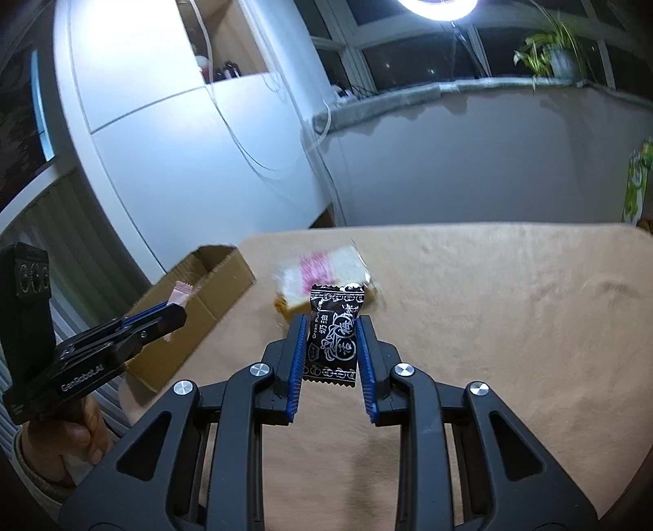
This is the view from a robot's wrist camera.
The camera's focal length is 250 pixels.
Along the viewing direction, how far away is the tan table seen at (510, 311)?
194 mm.

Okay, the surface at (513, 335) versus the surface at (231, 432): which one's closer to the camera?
The surface at (231, 432).

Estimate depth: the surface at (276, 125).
674 mm.

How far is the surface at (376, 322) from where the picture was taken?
254 mm.

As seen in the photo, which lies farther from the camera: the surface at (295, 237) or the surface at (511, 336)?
The surface at (295, 237).

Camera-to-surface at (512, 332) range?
177 mm.

